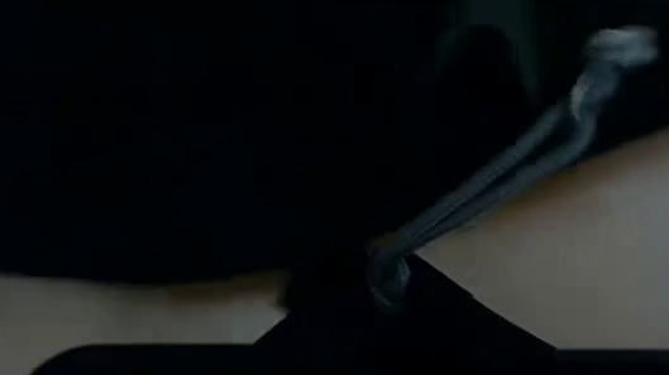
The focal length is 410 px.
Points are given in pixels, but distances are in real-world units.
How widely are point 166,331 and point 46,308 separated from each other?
0.128 feet

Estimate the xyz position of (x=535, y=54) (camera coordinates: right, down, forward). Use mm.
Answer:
(62, -41, 127)

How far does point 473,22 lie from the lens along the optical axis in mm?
131

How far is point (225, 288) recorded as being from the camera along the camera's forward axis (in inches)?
4.71

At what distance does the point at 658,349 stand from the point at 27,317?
17.8cm

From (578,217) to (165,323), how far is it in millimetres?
123

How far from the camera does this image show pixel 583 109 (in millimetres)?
121

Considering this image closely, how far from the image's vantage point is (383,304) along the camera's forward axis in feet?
0.30

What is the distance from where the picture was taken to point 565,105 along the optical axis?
122mm

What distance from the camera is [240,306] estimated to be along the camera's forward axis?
117 mm

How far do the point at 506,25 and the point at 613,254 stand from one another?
76 mm

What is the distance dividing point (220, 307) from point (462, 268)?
0.07 m

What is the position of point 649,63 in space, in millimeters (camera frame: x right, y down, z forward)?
(96, -38, 124)

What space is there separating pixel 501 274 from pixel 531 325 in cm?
1.5

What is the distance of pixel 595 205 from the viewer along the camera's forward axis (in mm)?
119

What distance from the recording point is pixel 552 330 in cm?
10.8

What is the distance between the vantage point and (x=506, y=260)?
0.379 feet

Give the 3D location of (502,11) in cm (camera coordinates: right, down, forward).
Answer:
(5.4, -5.6, 13.1)
